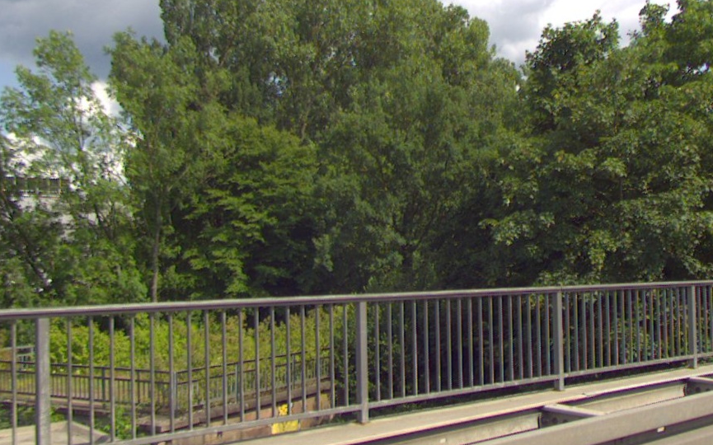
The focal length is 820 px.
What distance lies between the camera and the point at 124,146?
33635 mm

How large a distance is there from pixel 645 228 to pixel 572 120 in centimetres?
327

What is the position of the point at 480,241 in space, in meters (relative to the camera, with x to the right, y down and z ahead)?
(4.49, 0.67, 29.71)

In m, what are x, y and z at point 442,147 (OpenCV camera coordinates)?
(3.74, -3.15, 35.73)

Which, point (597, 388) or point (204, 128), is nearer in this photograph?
point (597, 388)

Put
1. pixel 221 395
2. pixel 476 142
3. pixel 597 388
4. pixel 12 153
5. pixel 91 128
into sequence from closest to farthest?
pixel 597 388, pixel 221 395, pixel 12 153, pixel 91 128, pixel 476 142

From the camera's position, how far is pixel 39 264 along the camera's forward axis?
3209 centimetres

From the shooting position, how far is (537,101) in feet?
77.8

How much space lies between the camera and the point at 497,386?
21.4 m

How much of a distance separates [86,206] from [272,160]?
389 inches

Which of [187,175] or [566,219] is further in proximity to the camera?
[187,175]

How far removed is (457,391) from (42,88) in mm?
18893

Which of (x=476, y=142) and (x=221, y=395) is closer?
(x=221, y=395)

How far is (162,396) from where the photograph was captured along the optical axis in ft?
64.9

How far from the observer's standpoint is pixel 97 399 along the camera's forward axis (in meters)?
22.3

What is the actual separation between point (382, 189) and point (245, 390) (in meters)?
16.3

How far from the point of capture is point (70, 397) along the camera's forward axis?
21.6 m

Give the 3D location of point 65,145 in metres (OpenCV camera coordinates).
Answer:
(-10.85, -2.75, 30.81)

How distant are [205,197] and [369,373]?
623 inches

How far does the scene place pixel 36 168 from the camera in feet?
99.4

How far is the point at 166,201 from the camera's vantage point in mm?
35570

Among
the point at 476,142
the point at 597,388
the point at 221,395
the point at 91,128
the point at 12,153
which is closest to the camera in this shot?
the point at 597,388

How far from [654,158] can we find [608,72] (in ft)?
7.82
